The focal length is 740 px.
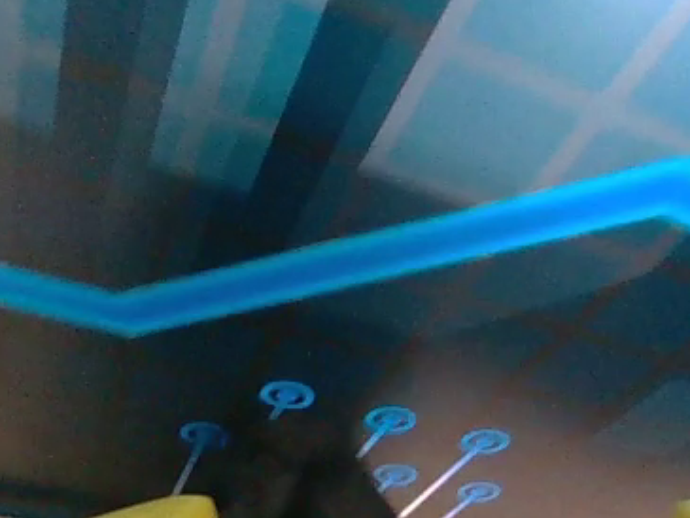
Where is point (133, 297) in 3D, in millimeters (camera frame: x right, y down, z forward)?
(-57, 11, 207)

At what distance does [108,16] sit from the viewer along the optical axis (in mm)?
141

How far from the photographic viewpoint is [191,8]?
13.8cm

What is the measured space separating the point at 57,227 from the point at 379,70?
92mm

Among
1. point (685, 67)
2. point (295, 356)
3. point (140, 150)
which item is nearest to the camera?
point (685, 67)

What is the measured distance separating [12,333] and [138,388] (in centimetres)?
4.1

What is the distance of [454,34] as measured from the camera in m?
0.14

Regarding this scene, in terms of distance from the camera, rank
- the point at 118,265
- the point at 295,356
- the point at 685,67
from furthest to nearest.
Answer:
the point at 295,356
the point at 118,265
the point at 685,67

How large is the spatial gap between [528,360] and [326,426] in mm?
78

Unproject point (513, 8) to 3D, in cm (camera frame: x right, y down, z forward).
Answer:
(3.1, -4.6, 13.2)

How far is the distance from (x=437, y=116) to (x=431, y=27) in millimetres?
21

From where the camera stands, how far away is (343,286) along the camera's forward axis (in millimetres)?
196

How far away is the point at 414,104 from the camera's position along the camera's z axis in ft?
0.49

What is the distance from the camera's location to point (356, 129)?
15.6 cm

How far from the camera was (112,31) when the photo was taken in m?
0.14

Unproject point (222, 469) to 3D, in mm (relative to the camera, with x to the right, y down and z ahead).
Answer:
(-46, 80, 285)

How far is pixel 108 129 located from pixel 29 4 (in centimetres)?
2.9

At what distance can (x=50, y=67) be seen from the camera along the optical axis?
0.496 feet

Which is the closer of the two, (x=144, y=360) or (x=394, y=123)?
(x=394, y=123)

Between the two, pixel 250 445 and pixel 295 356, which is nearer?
pixel 295 356

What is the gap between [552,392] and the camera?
0.756 feet

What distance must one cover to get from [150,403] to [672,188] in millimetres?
177
